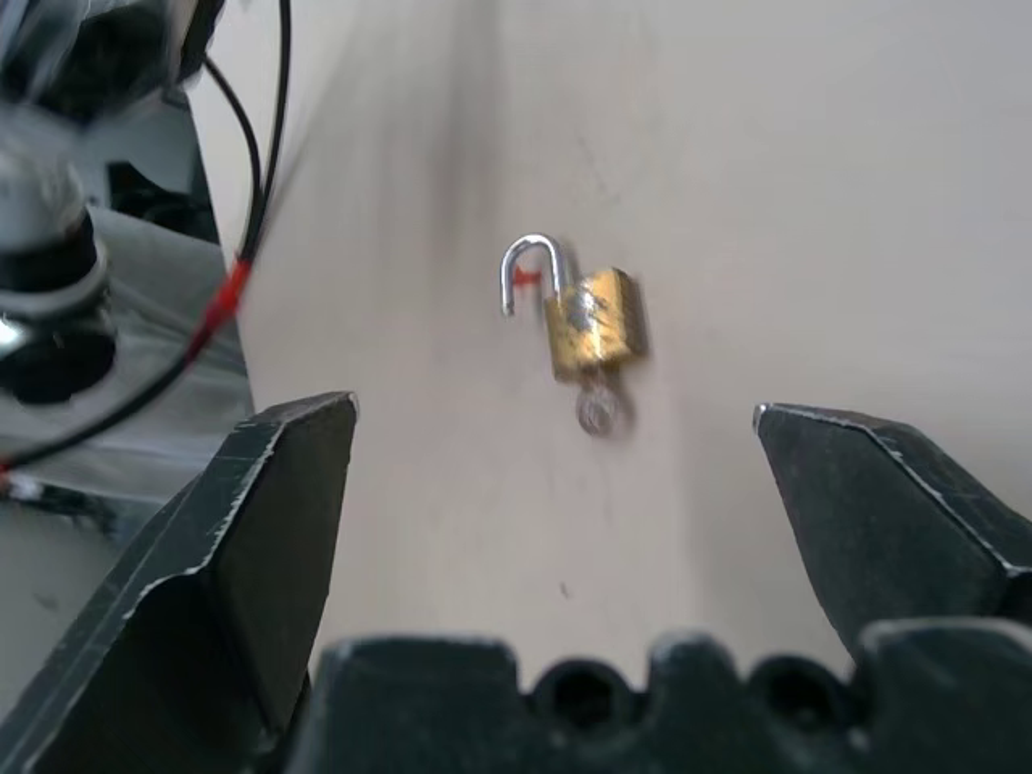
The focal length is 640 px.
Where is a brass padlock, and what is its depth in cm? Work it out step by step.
Position in the image: (592, 313)
Endpoints: (550, 345), (634, 286)
Span in the image = √((634 − 550)² + (345 − 286)²) = 103 px
Physical span ≈ 2.6 cm
Depth = focal length × physical span ÷ span in the image = 640 × 2.6 ÷ 103 = 16.2 cm
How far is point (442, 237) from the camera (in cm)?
22.1
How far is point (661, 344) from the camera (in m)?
0.148
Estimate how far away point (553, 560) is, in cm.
16.1
